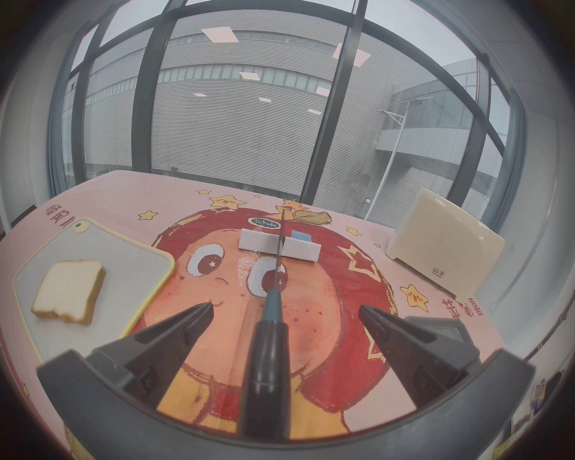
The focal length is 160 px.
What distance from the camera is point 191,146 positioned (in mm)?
1022

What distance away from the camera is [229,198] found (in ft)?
1.206

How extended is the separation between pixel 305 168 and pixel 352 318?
1.077m

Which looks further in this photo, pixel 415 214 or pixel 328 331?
pixel 415 214

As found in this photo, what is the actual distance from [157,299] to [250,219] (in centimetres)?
21.0

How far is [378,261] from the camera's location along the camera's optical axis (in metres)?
0.273

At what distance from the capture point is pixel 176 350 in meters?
0.053

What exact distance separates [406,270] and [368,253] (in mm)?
91

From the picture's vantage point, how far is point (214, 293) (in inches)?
5.85

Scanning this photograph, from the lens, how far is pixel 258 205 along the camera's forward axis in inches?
14.45

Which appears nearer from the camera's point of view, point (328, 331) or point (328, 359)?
point (328, 359)

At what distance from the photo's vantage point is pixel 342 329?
0.143 m

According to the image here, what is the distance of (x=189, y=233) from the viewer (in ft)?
0.716

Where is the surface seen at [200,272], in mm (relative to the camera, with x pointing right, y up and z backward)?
(-100, -51, -165)

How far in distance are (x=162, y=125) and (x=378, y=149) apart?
1.689 metres

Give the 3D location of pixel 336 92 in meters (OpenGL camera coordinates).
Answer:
(0.298, 0.816, -0.712)

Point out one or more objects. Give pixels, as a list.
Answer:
- knife (267, 370)

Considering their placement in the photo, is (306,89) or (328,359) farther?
(306,89)
